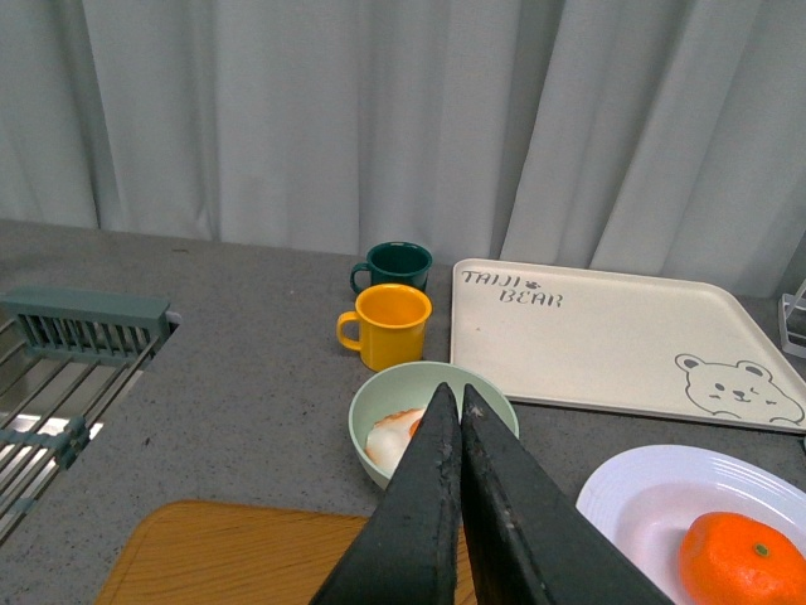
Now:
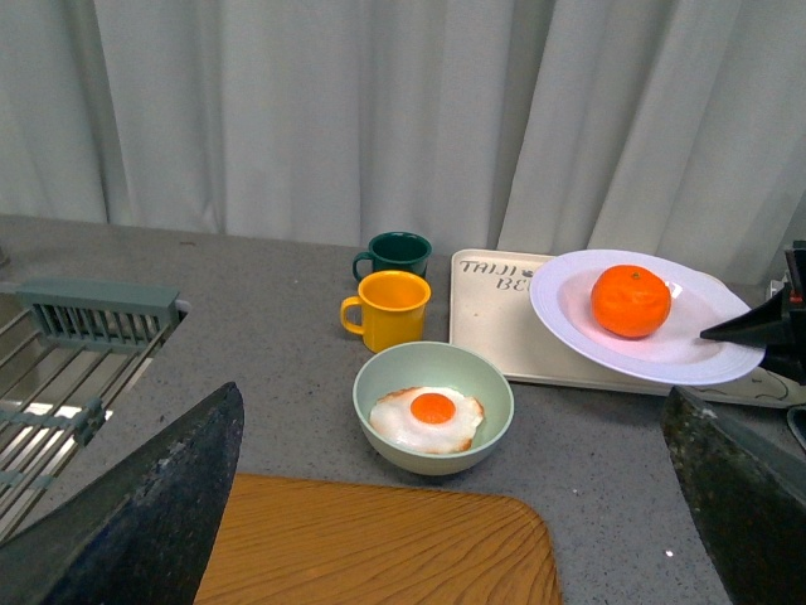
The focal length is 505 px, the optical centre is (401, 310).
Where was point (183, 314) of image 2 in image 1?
[174, 326]
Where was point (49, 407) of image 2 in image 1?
[36, 420]
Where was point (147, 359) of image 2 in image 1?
[138, 372]
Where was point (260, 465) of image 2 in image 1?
[249, 494]
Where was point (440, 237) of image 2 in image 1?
[441, 246]
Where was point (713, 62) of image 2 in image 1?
[728, 68]
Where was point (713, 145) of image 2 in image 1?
[726, 154]
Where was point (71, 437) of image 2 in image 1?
[52, 459]
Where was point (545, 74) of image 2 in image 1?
[553, 80]
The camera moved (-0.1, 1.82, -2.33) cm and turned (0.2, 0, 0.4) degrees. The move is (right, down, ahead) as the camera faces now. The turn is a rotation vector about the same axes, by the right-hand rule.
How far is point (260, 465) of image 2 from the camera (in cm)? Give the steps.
Match in image 1: (249, 494)
Lens distortion: small
With the camera's turn undone = (249, 494) rotated by (-0.2, 0, -0.4) degrees = (250, 497)
Disparity in y = 497 - 465 = 32 px
Pixels from centre = 497 - 310 = 187 px
Depth = (focal length · move down - pixels from centre · move ahead) / disparity = (505 · 1.82 - 187 · (-2.33)) / 32 = (919.1 - (-435.71)) / 32 = 1354.81 / 32 = 42.3 cm
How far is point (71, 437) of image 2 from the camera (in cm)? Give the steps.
Match in image 1: (52, 459)
Lens distortion: small
With the camera's turn undone = (52, 459) rotated by (-0.2, 0, -0.4) degrees = (53, 463)
Disparity in y = 463 - 437 = 26 px
Pixels from centre = 463 - 310 = 153 px
Depth = (focal length · move down - pixels from centre · move ahead) / disparity = (505 · 1.82 - 153 · (-2.33)) / 26 = (919.1 - (-356.49)) / 26 = 1275.59 / 26 = 49.1 cm
